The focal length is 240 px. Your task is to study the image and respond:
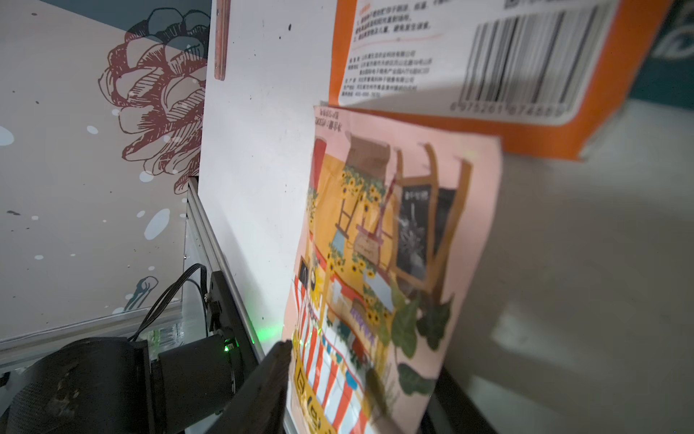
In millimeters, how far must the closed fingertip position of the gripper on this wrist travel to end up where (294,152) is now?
118

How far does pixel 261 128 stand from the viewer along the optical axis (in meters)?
0.200

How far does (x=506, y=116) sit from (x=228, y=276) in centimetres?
29.6

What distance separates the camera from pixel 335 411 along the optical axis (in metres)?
0.105

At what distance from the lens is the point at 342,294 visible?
10.4cm

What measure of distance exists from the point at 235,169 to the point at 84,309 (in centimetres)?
45.8

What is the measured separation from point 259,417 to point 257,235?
6.36 inches

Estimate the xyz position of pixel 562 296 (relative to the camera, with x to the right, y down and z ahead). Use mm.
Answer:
(55, 20, 63)

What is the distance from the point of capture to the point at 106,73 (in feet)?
1.042

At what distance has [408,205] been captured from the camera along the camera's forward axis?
0.076 m

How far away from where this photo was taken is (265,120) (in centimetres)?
19.4

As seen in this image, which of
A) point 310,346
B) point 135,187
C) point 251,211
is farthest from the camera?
point 135,187

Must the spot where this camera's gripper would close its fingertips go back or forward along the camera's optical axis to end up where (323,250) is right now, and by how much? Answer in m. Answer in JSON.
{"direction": "forward", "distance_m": 0.023}

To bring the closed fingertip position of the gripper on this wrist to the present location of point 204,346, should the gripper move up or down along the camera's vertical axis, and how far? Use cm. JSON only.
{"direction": "down", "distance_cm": 6.3}

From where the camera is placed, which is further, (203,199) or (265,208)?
(203,199)

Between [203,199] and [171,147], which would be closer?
[203,199]

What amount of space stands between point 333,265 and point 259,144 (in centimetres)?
13.8

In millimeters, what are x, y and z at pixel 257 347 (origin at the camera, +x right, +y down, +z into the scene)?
(-84, 114, 225)

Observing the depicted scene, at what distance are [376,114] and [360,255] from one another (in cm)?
5.6

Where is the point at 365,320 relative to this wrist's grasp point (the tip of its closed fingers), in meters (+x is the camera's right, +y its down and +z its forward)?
(0.006, -0.014, -0.005)

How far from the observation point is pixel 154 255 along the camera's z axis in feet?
1.534

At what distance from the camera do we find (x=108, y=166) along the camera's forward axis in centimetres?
36.6

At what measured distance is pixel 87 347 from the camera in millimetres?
184

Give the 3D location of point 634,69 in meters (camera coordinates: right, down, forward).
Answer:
(0.061, -0.029, 0.051)

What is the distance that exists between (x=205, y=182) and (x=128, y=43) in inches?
7.33

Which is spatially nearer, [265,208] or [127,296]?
[265,208]

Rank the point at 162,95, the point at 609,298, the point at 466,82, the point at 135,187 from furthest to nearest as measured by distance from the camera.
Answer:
1. the point at 135,187
2. the point at 162,95
3. the point at 466,82
4. the point at 609,298
